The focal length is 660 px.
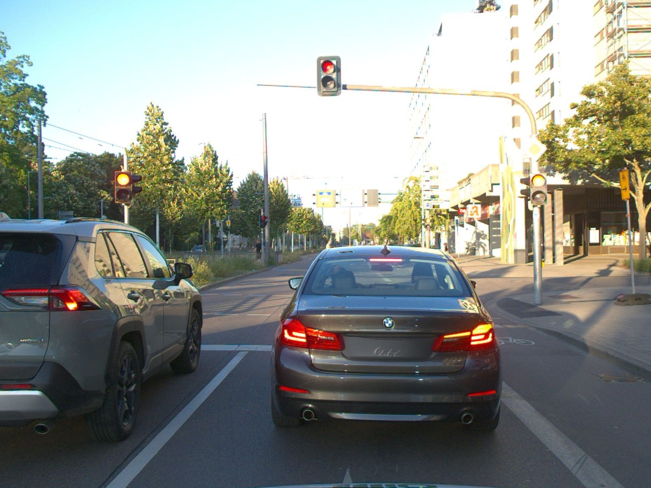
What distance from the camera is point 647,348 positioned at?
8677 mm

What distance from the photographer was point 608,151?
3178 cm

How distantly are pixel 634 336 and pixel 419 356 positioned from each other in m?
6.66

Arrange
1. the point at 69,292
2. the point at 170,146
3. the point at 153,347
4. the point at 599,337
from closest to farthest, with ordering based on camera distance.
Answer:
the point at 69,292 → the point at 153,347 → the point at 599,337 → the point at 170,146

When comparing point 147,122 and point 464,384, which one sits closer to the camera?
point 464,384

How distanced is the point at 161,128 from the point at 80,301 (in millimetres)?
23049

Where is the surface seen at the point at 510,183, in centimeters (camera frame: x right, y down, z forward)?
(1202, -378, 4231)

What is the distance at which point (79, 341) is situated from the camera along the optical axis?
4428 millimetres

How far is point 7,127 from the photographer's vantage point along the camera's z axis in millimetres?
65044

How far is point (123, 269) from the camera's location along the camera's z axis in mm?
5300

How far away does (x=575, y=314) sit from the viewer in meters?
13.3

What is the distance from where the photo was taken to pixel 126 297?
17.0 feet

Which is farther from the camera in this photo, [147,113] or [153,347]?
[147,113]

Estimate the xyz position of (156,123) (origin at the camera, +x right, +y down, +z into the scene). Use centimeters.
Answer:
(-676, -462, 2661)

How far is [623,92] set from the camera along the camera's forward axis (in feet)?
101

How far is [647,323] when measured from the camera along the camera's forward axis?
11.1m

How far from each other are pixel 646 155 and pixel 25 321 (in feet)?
108

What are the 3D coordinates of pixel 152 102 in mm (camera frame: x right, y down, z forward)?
(-6896, -5387, 26439)

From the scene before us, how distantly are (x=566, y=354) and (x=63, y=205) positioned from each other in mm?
70802

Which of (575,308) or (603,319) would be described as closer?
(603,319)

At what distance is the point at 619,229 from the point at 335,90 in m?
43.6

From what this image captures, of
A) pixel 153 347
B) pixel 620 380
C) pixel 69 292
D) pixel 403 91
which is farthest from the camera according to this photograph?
pixel 403 91

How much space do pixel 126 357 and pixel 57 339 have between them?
817 mm
